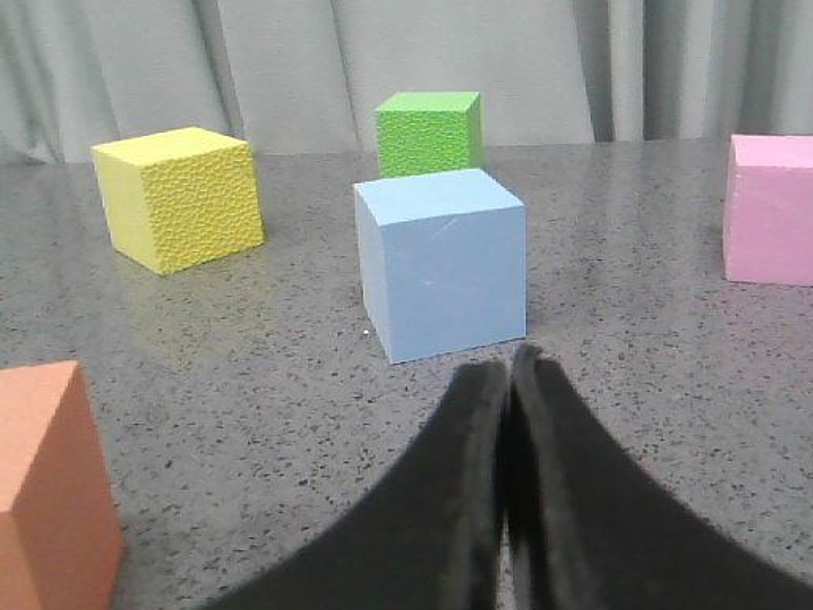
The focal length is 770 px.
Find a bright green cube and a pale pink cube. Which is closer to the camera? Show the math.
Bright green cube: pixel (430, 131), depth ~ 49.8 cm
Pale pink cube: pixel (801, 192), depth ~ 35.8 cm
Compare the depths: 35.8 < 49.8
Answer: pale pink cube
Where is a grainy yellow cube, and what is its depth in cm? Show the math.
Location: (180, 203)
Edges: (107, 213), (256, 186)
Span in pixels = sqrt((256 - 107)**2 + (213 - 186)**2) = 151 px
True span ~ 8.1 cm
Distance = focal length * true span / span in pixels = 770 * 8.1 / 151 = 41.3 cm
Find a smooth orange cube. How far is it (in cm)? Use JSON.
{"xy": [60, 536], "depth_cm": 17.5}
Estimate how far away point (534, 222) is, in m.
0.469
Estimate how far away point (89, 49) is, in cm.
60.5
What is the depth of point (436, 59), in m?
0.622
